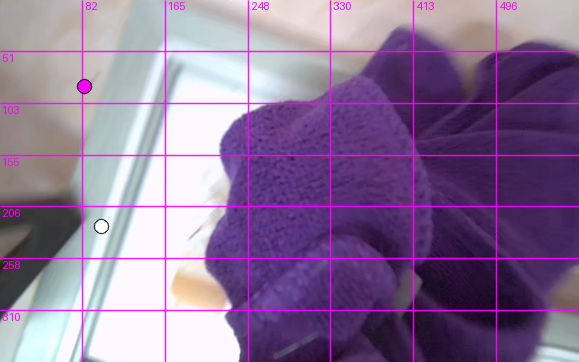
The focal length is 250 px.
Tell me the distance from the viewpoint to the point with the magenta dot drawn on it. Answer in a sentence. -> It's 13.4 cm away.
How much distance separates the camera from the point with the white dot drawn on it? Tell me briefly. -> Estimated at 12.5 cm.
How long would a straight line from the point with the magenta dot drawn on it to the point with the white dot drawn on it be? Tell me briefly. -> Around 7.4 cm, point to point.
